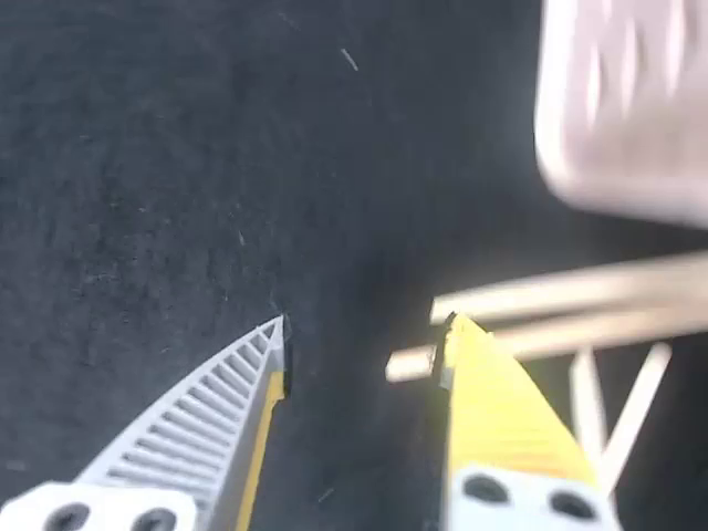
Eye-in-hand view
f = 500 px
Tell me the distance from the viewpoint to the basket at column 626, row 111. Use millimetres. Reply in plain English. In this image, the depth of the basket at column 626, row 111 is roughly 160mm.
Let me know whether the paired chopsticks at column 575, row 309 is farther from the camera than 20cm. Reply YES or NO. NO
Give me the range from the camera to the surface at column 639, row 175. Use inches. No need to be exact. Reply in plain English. The surface at column 639, row 175 appears at a camera distance of 6in.
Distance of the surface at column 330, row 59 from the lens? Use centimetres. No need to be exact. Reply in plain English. The z-distance from the camera to the surface at column 330, row 59 is 16cm.
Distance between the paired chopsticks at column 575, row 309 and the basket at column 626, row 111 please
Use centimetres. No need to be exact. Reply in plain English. The estimated distance from the basket at column 626, row 111 to the paired chopsticks at column 575, row 309 is 6cm.
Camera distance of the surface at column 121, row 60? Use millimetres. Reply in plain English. Relative to the camera, the surface at column 121, row 60 sits at a depth of 161mm.
